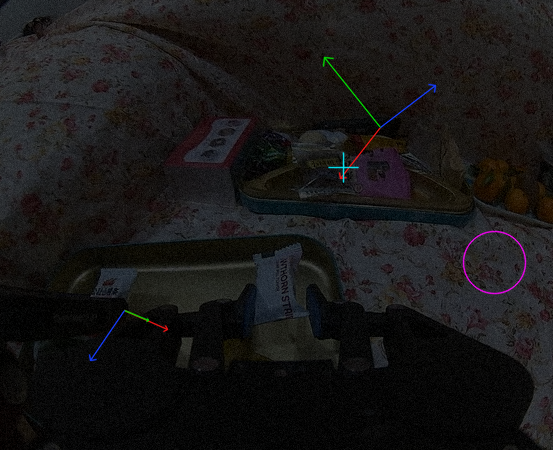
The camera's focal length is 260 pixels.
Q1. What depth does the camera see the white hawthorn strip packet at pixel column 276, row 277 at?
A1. 0.150 m.

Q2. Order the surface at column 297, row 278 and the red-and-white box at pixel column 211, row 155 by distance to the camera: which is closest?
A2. The surface at column 297, row 278.

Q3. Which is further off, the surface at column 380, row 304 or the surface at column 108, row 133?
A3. The surface at column 108, row 133.

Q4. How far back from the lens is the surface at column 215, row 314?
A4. 0.082 m.

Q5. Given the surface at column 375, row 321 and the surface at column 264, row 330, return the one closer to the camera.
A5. The surface at column 375, row 321.

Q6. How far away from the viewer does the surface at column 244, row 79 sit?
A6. 0.372 m.

